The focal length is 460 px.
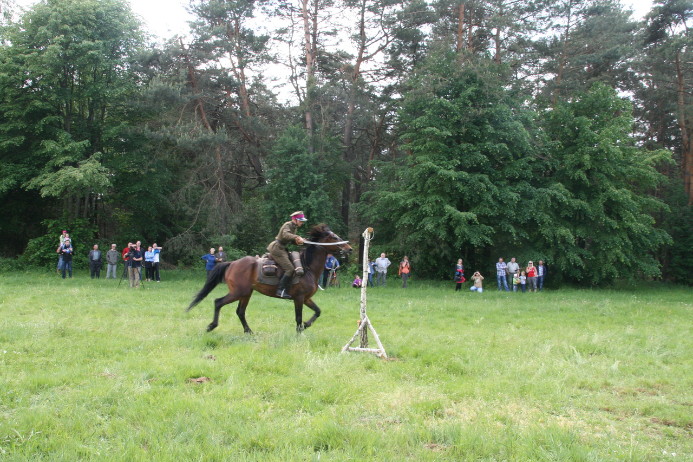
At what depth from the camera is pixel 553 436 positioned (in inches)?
176

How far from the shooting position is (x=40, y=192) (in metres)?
26.8

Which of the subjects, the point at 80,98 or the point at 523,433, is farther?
the point at 80,98

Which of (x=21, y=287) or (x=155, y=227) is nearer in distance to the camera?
(x=21, y=287)

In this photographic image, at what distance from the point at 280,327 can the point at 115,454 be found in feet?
22.0

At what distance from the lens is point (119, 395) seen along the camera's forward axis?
17.9ft

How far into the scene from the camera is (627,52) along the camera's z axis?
27.2 meters

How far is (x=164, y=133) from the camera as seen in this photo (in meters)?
24.5

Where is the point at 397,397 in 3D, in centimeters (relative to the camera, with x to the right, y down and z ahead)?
(63, 206, 562)

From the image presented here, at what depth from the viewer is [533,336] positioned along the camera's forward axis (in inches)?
400

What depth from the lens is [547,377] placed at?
665cm

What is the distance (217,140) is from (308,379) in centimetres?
2146

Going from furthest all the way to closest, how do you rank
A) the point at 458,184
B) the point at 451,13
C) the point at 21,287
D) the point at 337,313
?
the point at 451,13, the point at 458,184, the point at 21,287, the point at 337,313

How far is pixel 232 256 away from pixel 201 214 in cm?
443

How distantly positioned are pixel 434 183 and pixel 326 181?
781cm

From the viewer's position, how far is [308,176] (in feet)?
88.4

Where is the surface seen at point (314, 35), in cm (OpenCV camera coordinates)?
(-211, -1281, 2992)

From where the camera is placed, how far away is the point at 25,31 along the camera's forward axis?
24500 mm

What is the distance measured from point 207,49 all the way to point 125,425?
2676 cm

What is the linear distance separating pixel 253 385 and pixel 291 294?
383 cm

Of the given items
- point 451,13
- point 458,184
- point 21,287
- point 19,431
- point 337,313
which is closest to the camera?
point 19,431

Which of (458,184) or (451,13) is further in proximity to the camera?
(451,13)

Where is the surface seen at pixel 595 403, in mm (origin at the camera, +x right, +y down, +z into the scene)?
(3132, 2175, 5746)
